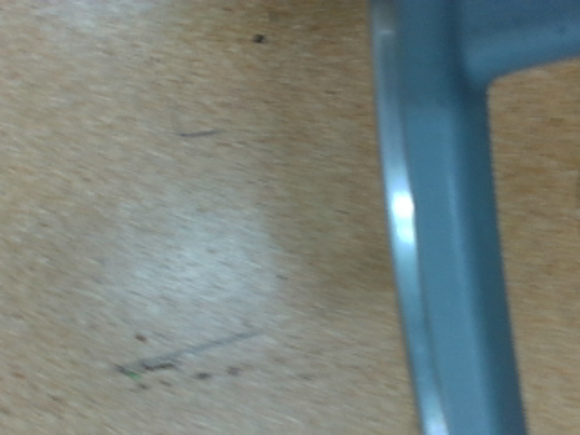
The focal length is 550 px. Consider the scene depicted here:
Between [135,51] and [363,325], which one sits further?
[363,325]

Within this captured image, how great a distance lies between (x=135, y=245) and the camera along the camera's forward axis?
0.22 m

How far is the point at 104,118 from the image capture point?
216mm

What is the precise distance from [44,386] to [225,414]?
73 millimetres

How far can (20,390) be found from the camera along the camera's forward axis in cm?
22.0

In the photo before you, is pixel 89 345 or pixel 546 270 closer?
pixel 89 345

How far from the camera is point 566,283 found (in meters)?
0.25

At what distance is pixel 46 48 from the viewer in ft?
0.69

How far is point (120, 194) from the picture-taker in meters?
0.22

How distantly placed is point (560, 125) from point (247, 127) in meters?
0.14

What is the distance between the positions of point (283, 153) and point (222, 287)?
0.06m

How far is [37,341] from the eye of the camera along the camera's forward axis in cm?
22.0

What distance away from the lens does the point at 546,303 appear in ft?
0.83

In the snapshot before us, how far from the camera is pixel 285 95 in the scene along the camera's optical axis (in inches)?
8.90

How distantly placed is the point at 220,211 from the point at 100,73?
0.07m

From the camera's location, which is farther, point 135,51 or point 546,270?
point 546,270

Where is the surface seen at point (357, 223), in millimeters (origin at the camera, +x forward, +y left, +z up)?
(236, -25, -4)

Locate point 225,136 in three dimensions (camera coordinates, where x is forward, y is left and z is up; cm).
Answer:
(22.4, 2.9, 3.2)

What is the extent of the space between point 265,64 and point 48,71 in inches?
3.25

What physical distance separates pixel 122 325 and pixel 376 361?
108 millimetres

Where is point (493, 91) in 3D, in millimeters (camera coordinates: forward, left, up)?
(240, -84, 53)
